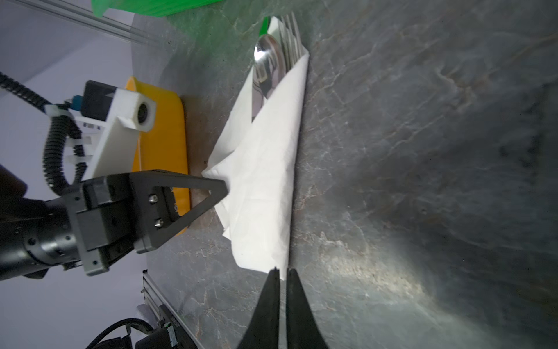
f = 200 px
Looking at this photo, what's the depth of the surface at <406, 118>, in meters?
Estimated at 0.104 m.
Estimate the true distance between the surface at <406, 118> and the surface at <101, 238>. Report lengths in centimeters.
Estimated: 21.5 cm.
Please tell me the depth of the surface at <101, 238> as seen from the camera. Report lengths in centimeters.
Somewhere near 14.3 cm.
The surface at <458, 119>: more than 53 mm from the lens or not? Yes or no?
yes
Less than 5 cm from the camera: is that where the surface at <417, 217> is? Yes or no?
no
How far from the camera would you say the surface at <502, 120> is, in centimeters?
Approximately 8.0 cm.
